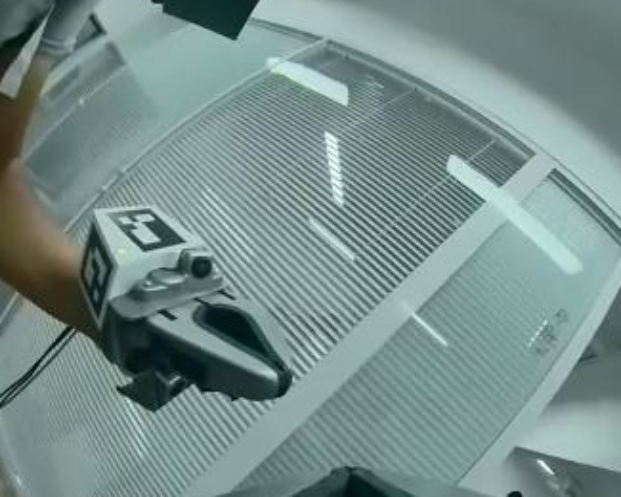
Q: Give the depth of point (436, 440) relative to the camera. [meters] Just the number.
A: 0.629
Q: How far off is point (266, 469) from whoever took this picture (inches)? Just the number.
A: 26.1
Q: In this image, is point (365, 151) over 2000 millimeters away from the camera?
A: no
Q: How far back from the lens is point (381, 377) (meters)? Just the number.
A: 0.748
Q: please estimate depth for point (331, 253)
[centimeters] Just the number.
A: 98.4
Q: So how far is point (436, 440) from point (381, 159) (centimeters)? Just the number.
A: 103.5
